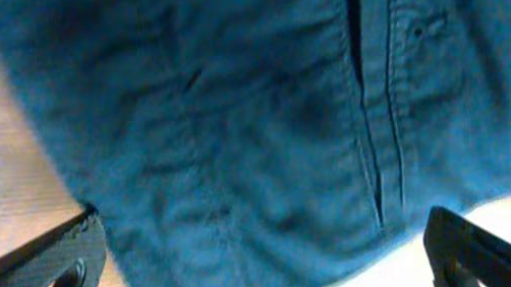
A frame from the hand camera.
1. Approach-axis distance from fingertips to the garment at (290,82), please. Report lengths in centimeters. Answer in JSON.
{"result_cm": 5.1}
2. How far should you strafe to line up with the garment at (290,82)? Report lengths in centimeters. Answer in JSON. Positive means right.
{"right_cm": 1.0}
